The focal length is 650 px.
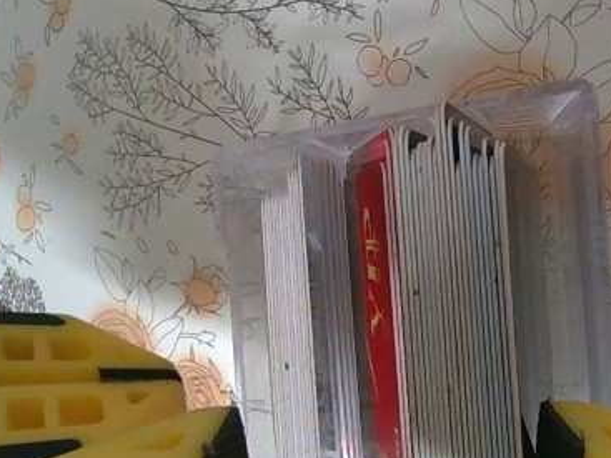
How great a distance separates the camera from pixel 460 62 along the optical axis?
0.584 feet

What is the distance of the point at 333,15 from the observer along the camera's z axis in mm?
201

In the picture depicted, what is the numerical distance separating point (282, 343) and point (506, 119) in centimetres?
8.3

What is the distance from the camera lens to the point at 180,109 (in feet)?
0.789

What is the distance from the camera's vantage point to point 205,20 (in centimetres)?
23.2

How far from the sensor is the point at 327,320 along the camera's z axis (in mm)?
149

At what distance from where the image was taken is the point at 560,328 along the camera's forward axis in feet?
0.545

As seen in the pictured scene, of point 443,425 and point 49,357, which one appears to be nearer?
point 443,425

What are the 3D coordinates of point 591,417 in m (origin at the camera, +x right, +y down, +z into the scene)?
(0.037, 0.024, 0.081)

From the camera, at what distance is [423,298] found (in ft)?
0.382

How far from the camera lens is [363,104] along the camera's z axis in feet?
0.646

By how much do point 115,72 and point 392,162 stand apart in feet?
0.565

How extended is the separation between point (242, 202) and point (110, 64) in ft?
0.280

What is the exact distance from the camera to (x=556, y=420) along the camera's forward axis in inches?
3.23

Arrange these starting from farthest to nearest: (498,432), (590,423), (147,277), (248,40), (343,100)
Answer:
(147,277)
(248,40)
(343,100)
(498,432)
(590,423)

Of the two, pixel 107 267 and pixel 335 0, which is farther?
pixel 107 267

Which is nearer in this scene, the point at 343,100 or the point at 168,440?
the point at 168,440

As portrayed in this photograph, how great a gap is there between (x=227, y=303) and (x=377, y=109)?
0.285 ft

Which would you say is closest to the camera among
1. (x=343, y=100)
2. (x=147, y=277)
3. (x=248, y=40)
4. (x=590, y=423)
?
(x=590, y=423)

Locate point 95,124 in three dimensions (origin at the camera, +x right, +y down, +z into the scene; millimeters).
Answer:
(-83, -42, 267)

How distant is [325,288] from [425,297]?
3.6 centimetres

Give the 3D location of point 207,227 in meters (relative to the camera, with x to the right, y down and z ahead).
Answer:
(-0.034, -0.001, 0.236)
